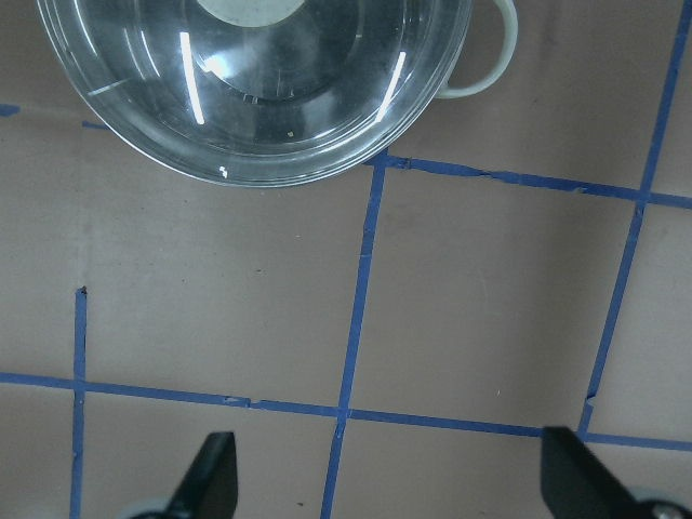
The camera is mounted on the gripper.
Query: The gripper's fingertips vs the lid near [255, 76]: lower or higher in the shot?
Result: lower
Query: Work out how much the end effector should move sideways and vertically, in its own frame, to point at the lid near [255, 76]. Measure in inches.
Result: 3.3 in left and 7.0 in up
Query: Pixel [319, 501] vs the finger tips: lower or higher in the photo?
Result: lower
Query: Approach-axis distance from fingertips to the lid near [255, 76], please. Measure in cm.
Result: approximately 24.0 cm
